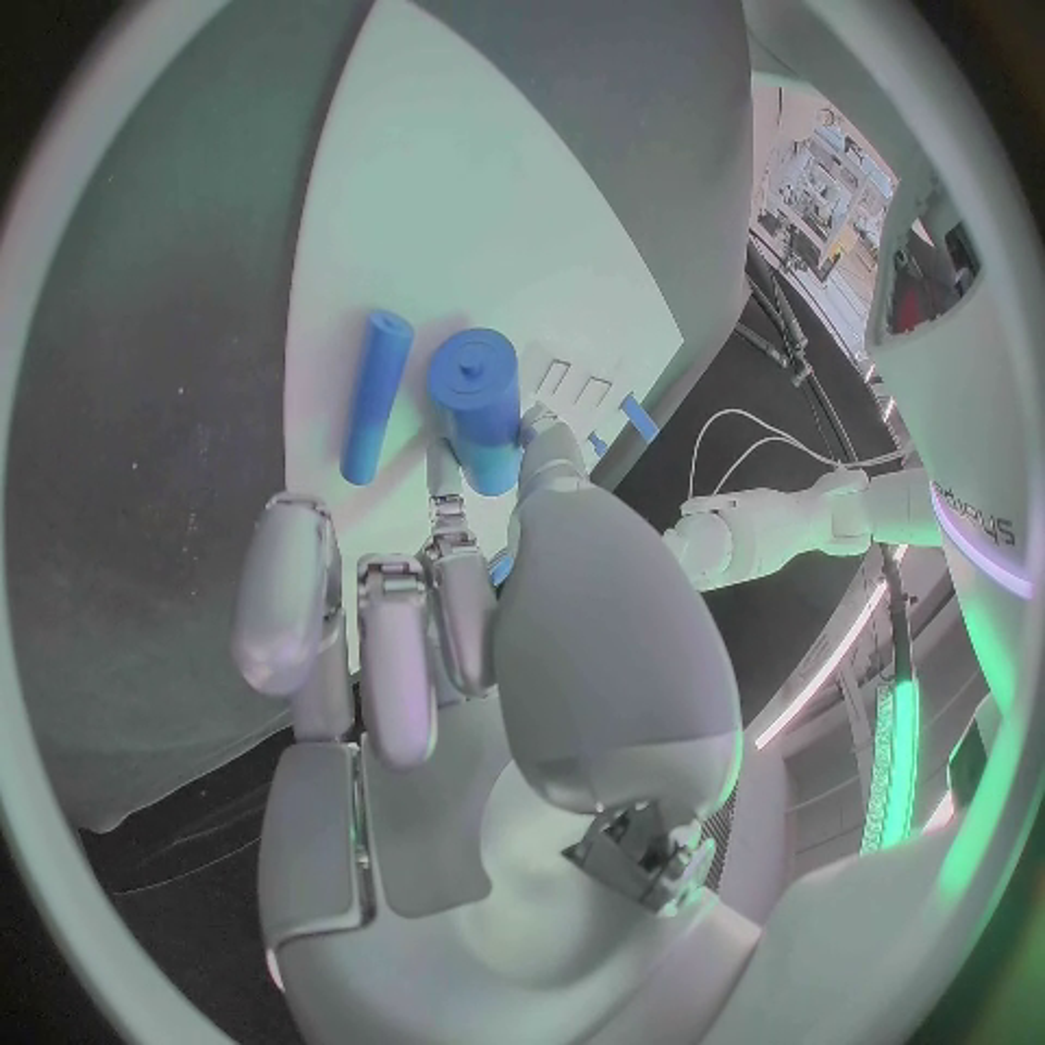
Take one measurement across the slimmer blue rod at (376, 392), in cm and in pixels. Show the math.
True span ≈ 4.9 cm
Edge pixels: (359, 483), (392, 314)
Apparent span = √((392 - 359)² + (483 - 314)²) = 172 px
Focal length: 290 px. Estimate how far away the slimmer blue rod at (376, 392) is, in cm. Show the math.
Depth = focal length · true span / apparent span = 290 · 4.9 / 172 = 8.3 cm
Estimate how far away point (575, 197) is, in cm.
8.9
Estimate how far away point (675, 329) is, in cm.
26.8
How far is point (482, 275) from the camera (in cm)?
9.3
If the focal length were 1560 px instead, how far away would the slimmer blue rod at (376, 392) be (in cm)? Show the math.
Depth = focal length · true span / apparent span = 1560 · 4.9 / 172 = 44.4 cm
